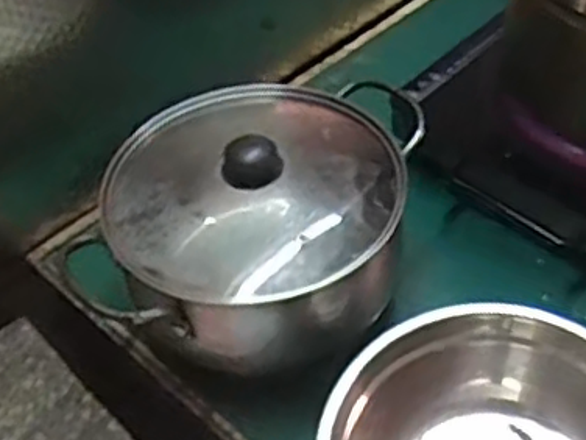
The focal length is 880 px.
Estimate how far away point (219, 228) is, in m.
0.61
